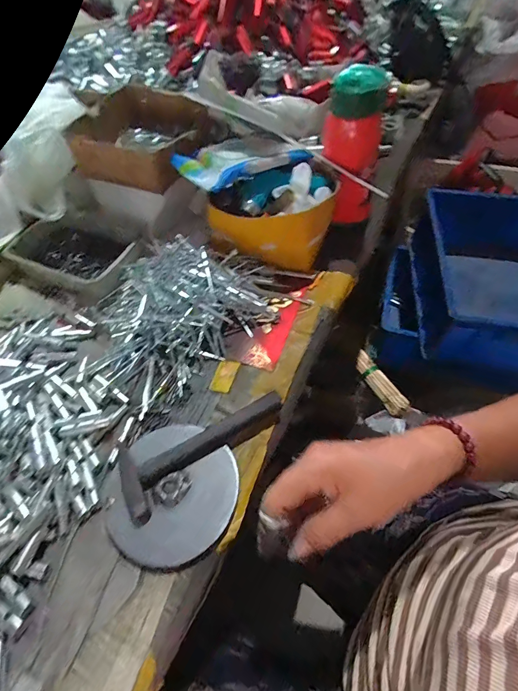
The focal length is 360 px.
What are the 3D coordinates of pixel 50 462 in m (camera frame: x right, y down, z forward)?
(-0.202, 0.113, 0.347)

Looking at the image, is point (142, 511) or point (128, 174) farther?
point (128, 174)

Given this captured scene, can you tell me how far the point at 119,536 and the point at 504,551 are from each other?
12.13 inches

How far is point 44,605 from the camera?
0.299 metres

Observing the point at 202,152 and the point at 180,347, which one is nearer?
the point at 180,347

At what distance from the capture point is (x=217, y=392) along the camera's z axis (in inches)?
16.27

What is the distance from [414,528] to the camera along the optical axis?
404 millimetres

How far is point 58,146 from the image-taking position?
0.531 metres

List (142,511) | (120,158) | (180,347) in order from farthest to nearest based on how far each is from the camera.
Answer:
1. (120,158)
2. (180,347)
3. (142,511)

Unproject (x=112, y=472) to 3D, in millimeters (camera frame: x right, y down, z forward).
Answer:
(-146, 126, 355)

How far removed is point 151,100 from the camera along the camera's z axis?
0.595 metres

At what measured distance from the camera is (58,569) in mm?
313

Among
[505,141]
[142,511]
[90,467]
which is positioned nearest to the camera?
[142,511]

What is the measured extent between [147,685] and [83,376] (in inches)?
11.61

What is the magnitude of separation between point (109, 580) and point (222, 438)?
0.502 ft

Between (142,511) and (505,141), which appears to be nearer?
(142,511)

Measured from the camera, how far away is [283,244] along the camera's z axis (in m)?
0.475

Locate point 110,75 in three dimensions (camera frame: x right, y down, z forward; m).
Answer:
(-0.346, -0.626, 0.831)

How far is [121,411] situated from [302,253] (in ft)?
0.989

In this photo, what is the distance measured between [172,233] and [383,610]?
1.861ft

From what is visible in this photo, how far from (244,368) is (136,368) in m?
0.130

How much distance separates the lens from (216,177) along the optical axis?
17.72 inches

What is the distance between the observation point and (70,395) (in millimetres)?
413
